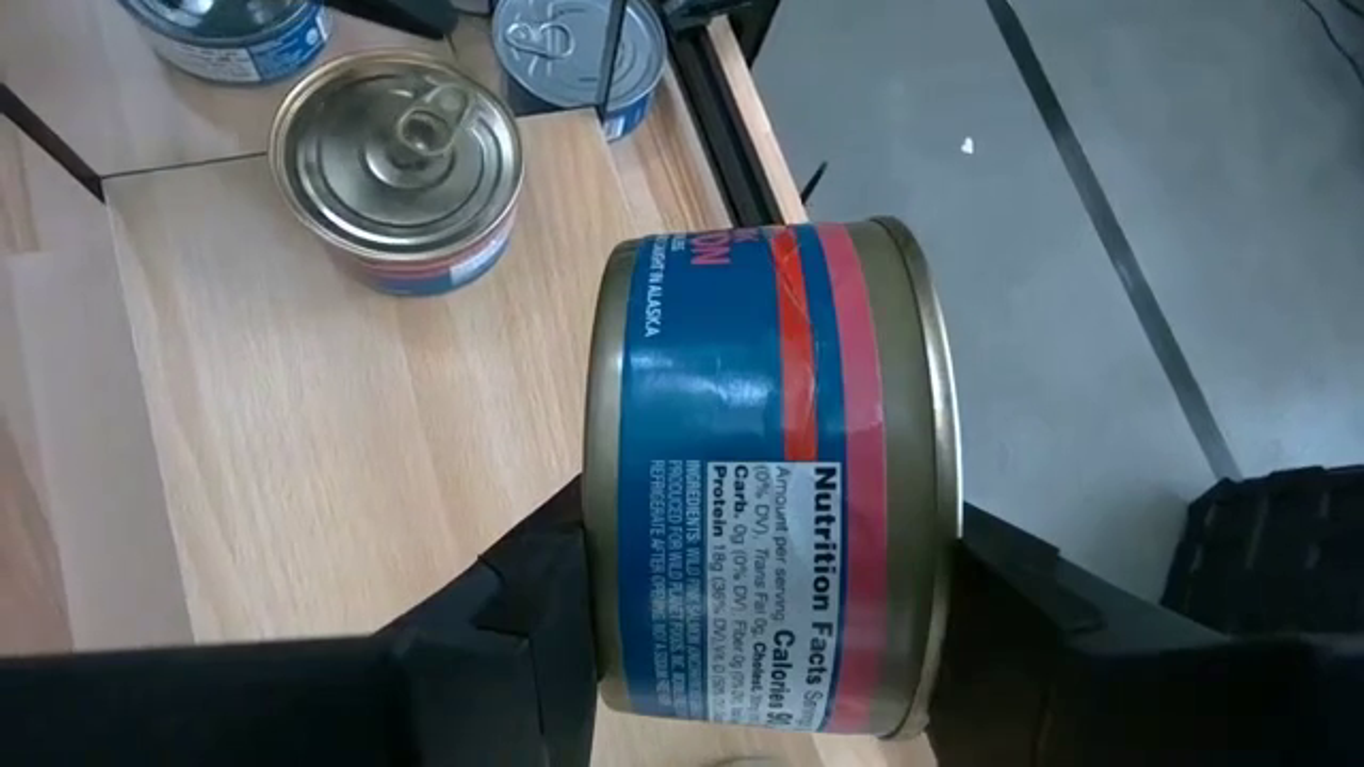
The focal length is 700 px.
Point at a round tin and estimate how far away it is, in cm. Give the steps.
Pixel: (395, 139)
Edges: (330, 242), (480, 85)
Span in pixels = sqrt((480 - 330)^2 + (242 - 85)^2) = 217 px
Physical span ≈ 8.1 cm
Depth = focal length * physical span / span in pixels = 700 * 8.1 / 217 = 26.1 cm
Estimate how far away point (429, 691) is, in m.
0.042
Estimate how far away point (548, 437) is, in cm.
28.4
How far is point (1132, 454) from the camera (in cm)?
150.6
